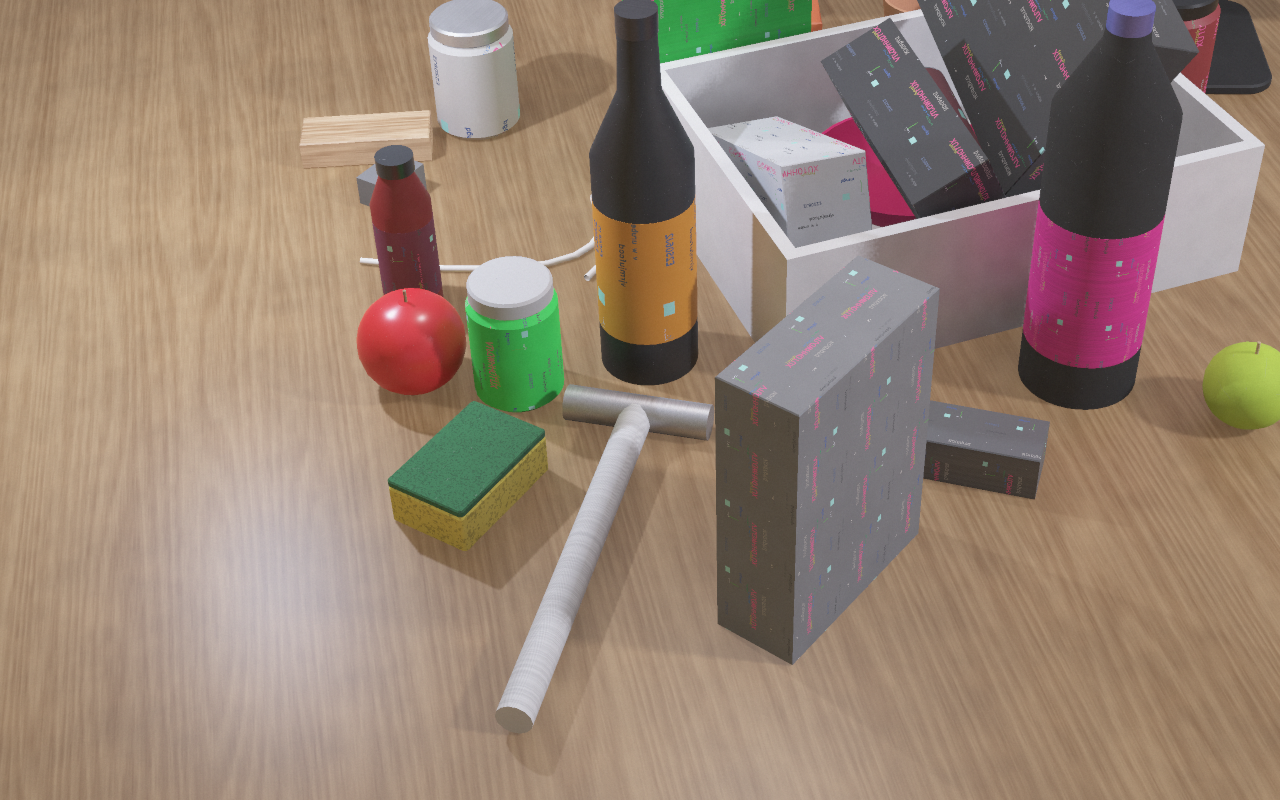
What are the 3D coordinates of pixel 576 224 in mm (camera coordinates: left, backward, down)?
(55, -1578, -151)

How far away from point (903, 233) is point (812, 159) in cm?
9.0

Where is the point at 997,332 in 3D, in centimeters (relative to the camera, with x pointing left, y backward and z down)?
(-28.1, -144.3, -5.3)

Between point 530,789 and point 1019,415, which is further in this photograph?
point 1019,415

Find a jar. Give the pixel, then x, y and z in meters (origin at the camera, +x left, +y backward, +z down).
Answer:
[473,69], at (0.148, -1.634, -0.295)

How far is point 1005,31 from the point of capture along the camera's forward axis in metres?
1.414

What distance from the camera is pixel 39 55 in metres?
1.838

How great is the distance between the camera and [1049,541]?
126.4 centimetres

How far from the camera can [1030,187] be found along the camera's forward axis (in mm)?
1410

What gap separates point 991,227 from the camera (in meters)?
1.372

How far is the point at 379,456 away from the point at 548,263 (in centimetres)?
25.9

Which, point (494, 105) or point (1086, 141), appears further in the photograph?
point (494, 105)

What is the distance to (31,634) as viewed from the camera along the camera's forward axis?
123.0cm

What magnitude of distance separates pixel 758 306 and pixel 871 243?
11.4cm

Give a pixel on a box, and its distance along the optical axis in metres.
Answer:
(801, 177), 1.370 metres

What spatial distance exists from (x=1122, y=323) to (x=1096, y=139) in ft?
0.522

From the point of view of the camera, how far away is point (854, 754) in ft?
3.703

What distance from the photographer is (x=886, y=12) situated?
1.667 meters

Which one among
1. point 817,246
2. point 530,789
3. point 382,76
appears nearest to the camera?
point 530,789
